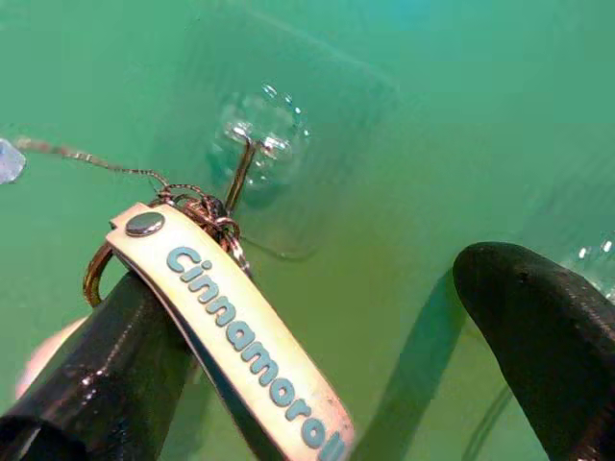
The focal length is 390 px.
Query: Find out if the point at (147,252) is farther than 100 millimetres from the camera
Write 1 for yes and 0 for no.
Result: 0
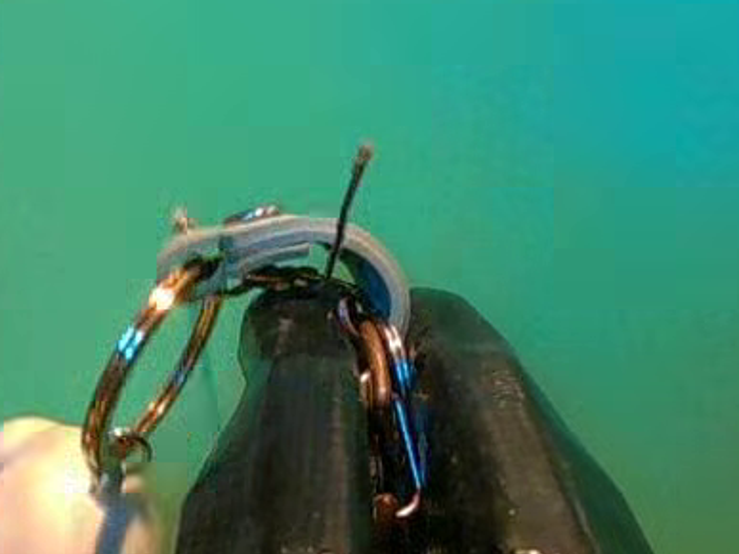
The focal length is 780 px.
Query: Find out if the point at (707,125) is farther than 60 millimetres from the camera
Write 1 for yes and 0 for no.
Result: 1
